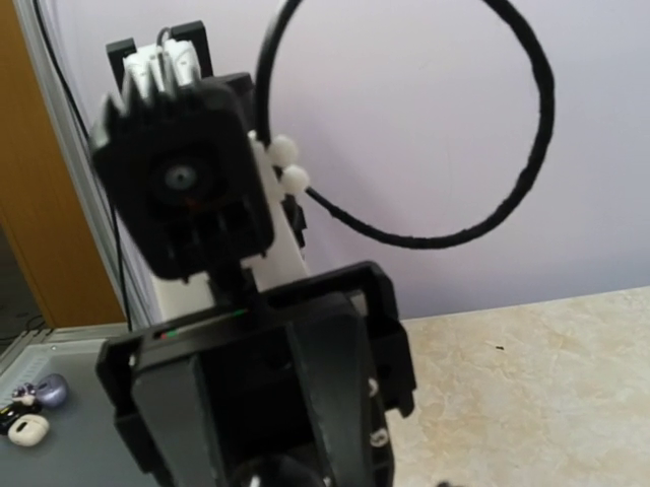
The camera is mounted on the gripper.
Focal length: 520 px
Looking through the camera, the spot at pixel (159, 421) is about 13 centimetres away.
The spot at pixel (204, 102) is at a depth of 10 centimetres.
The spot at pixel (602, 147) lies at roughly 63 centimetres from the camera.
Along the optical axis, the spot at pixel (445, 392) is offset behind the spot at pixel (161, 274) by 43 centimetres.
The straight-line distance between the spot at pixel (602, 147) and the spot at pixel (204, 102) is 66 centimetres.
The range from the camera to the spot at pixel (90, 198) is 71 centimetres.
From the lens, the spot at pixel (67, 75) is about 64 centimetres away.
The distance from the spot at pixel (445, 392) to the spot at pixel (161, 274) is 50 centimetres.
